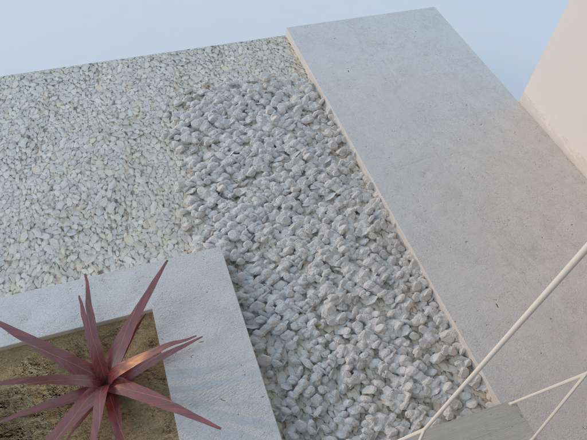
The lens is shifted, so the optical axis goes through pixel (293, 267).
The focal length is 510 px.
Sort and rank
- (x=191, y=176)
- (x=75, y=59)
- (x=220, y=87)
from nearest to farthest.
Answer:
(x=191, y=176), (x=220, y=87), (x=75, y=59)

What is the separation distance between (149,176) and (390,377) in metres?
1.52

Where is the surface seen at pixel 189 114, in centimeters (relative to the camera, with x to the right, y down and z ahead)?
(-57, -84, 276)

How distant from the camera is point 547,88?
2.71 m

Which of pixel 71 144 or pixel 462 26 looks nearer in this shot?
pixel 71 144

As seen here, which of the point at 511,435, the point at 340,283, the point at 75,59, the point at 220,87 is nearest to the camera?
the point at 511,435

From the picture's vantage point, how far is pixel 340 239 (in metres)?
2.32

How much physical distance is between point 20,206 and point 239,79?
55.4 inches

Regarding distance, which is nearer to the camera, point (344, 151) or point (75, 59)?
point (344, 151)

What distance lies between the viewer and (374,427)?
73.2 inches

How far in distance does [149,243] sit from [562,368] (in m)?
1.82

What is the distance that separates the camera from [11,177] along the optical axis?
2.49 meters

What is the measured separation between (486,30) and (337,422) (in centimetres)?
421

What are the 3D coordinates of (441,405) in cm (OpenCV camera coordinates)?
(57, 53, 195)

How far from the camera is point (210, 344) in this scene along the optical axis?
6.30ft

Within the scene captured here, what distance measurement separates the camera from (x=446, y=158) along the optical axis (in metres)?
2.64

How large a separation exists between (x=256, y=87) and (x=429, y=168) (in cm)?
111

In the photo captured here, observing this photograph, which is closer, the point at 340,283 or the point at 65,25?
the point at 340,283

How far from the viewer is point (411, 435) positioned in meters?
1.16

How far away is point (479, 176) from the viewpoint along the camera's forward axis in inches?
102

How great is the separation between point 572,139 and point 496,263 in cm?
91

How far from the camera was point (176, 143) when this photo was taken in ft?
8.62

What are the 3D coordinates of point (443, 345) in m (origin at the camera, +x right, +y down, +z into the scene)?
(0.61, 0.32, 2.06)
